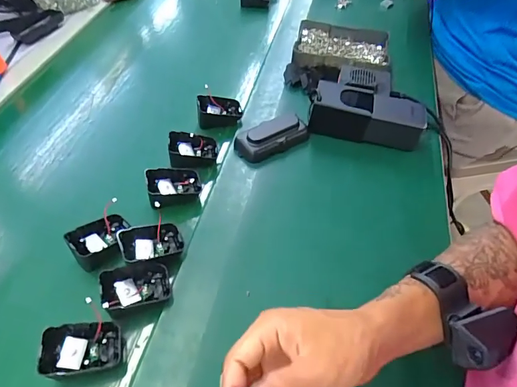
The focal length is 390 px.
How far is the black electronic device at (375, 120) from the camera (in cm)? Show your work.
Opposite edges: (310, 106), (427, 127)
Physical span ≈ 17.3 cm
Span in the image = √((427 − 310)² + (127 − 106)²) = 119 px
Depth = focal length × physical span / span in the image = 390 × 17.3 / 119 = 56.7 cm
